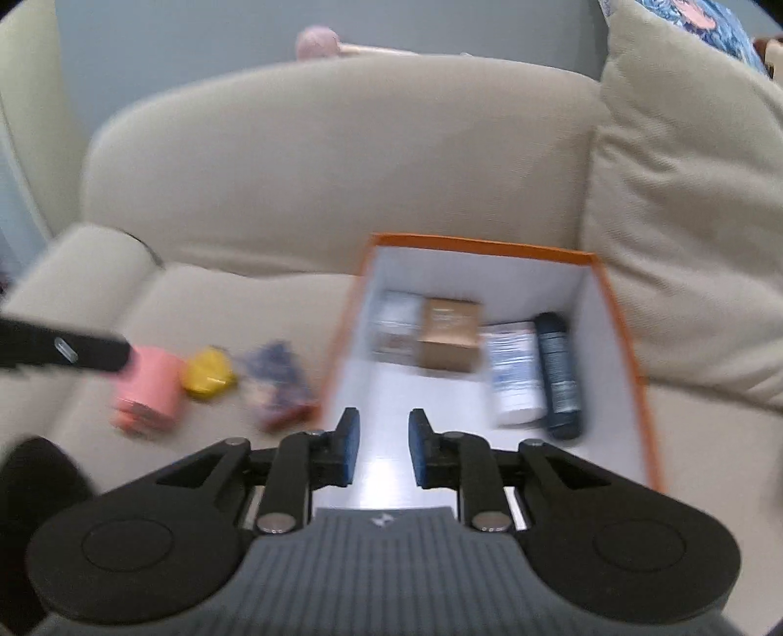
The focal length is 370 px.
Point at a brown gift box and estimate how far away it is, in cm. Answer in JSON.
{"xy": [449, 341], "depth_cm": 34.7}
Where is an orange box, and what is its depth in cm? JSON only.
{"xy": [515, 281], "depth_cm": 35.0}
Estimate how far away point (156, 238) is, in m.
0.56
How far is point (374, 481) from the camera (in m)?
0.30
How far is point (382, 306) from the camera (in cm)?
37.2
